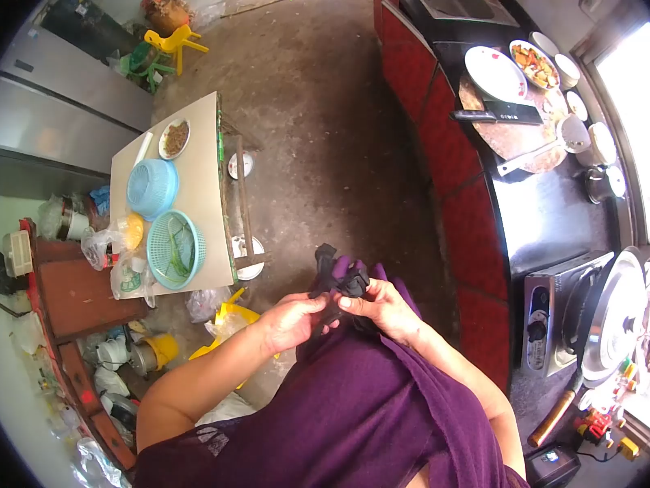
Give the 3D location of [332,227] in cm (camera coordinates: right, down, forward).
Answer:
(4.1, -8.7, 131.7)

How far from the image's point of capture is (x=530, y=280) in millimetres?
455

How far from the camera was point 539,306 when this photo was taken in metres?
0.426

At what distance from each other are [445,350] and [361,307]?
140 mm

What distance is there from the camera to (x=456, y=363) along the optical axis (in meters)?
0.293

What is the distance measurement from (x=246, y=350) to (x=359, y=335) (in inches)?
6.50

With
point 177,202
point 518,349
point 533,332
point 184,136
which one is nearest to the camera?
point 533,332

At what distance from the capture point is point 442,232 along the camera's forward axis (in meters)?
1.187

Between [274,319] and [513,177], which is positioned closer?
[274,319]

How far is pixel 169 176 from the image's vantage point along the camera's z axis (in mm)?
797

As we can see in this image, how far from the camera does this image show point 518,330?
491mm

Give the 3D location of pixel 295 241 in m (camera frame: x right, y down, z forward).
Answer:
(-0.159, -0.013, 1.324)

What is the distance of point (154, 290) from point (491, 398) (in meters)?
1.014

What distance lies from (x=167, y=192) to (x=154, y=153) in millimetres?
253

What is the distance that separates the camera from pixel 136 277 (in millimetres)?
811

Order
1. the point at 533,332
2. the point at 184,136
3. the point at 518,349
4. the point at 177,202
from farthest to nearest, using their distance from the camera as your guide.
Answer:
the point at 177,202 > the point at 184,136 > the point at 518,349 > the point at 533,332

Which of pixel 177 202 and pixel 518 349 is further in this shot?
pixel 177 202

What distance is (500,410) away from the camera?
0.769 feet

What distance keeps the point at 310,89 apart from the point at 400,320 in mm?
1415

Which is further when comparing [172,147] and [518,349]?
[172,147]

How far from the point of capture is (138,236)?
2.695ft

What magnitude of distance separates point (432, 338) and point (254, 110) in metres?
1.598

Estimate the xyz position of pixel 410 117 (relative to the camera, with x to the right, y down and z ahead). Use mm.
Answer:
(431, -650, 1102)
